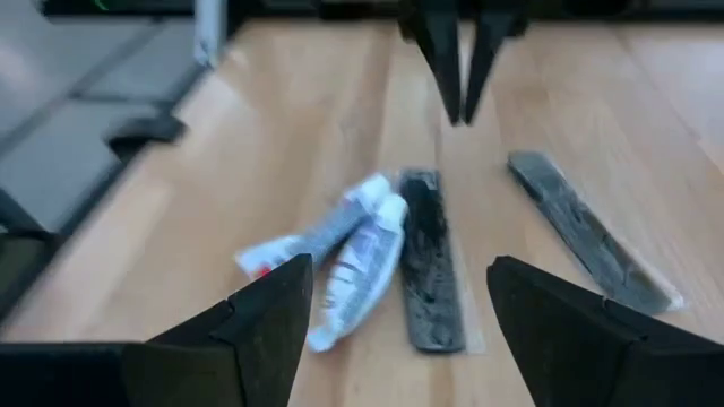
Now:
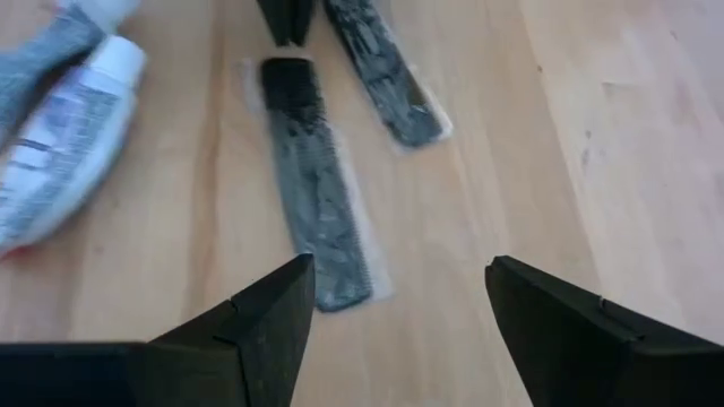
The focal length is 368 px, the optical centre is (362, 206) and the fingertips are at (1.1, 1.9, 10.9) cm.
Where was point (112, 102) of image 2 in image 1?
[393, 236]
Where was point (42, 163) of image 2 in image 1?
[352, 278]
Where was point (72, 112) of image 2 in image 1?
[370, 243]
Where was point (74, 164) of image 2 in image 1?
[371, 278]
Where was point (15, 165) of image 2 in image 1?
[337, 279]
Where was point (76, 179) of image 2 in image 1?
[372, 291]
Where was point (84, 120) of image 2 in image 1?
[376, 249]
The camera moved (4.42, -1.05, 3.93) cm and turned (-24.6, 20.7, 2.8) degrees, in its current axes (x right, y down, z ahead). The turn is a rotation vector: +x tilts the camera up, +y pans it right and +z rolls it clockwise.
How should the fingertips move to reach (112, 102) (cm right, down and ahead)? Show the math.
Same point in image 1: (393, 236)
Lens distortion: small
Without the rotation = (393, 236) rotated by (24.6, -20.7, -2.8) degrees = (250, 70)
Parallax in x = 250 - 112 = 138 px
Pixels from centre = 250 - 362 = -112 px
Depth = (focal length * move right - pixels from centre * move ahead) / parallax = (368 * 4.42 - (-112) * 3.93) / 138 = (1626.56 - (-440.16)) / 138 = 2066.72 / 138 = 15.0 cm
Right of the camera = (x - centre x) * depth / focal length = (112 - 362) * 15.0 / 368 = -10.2 cm
Down from the camera = (y - centre y) * depth / focal length = (102 - 206) * 15.0 / 368 = -4.2 cm
From the fingertips = (right, down, depth) - fingertips = (-10.2, -4.2, 15.0) - (1.1, 1.9, 10.9) = (-11.3, -6.1, 4.1) cm
Would the fingertips close on that exact spot? no
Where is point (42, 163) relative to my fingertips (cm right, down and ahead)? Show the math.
Same point in image 1: (352, 278)
Lens distortion: small
Without the rotation = (352, 278) rotated by (24.6, -20.7, -2.8) degrees = (208, 119)
Parallax in x = 208 - 42 = 166 px
Pixels from centre = 208 - 362 = -154 px
Depth = (focal length * move right - pixels from centre * move ahead) / parallax = (368 * 4.42 - (-154) * 3.93) / 166 = (1626.56 - (-605.22)) / 166 = 2231.78 / 166 = 13.4 cm
Right of the camera: about -11.8 cm
Down from the camera: about -1.6 cm
From the fingertips = (right, down, depth) - fingertips = (-11.8, -1.6, 13.4) - (1.1, 1.9, 10.9) = (-12.9, -3.5, 2.5) cm
Would the fingertips close on that exact spot? no
